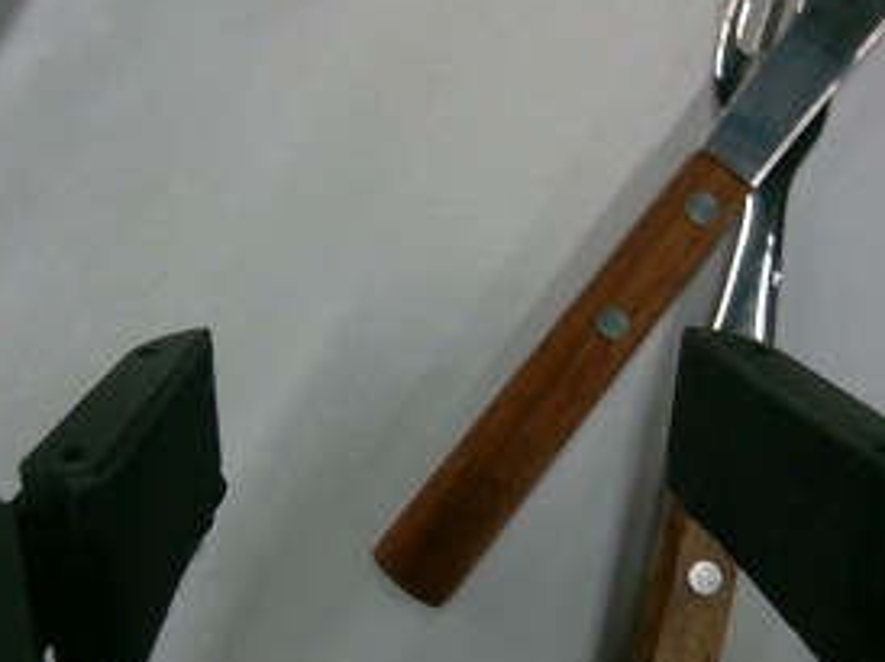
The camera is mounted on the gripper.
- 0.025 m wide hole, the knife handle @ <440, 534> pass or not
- yes
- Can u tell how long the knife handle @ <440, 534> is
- 0.10 m
